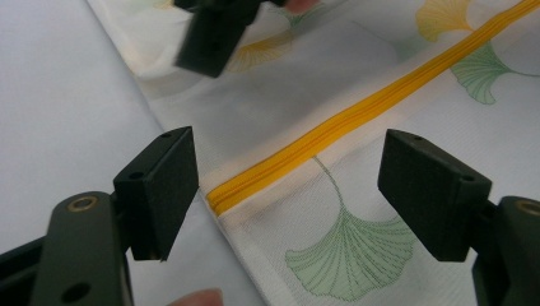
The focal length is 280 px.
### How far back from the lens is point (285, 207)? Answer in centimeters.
About 12.7 cm

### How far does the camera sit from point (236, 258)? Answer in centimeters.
About 11.8 cm

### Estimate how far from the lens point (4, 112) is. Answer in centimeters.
About 16.6 cm

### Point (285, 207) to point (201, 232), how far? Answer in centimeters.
About 4.0 cm

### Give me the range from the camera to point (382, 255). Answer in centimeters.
About 11.4 cm

